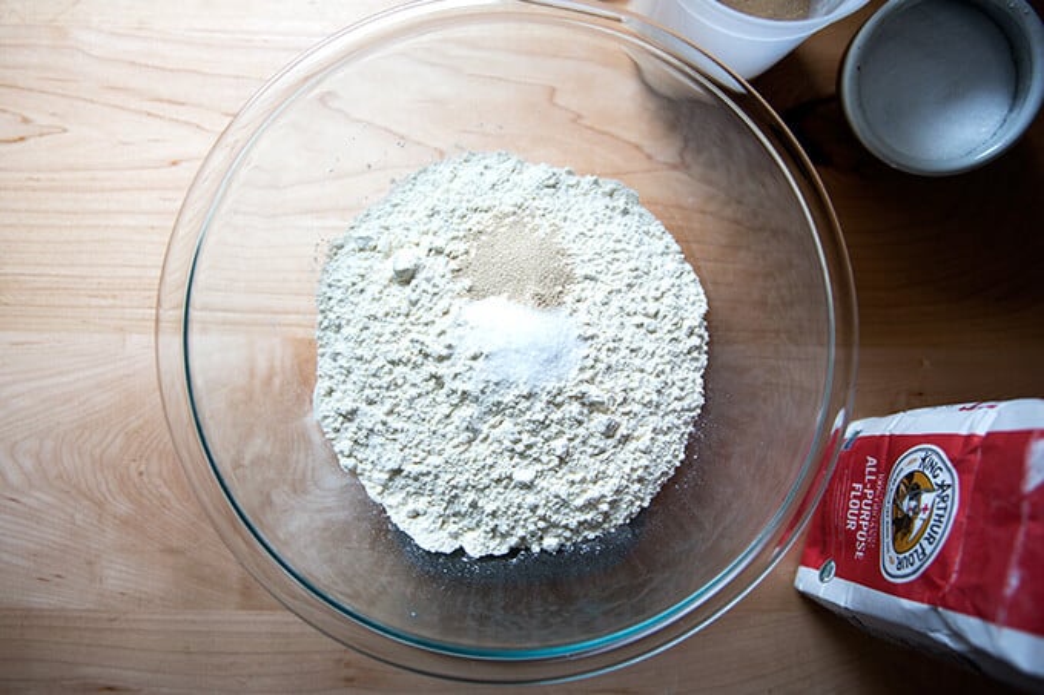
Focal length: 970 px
the red and white packaging_width (metres): 0.120
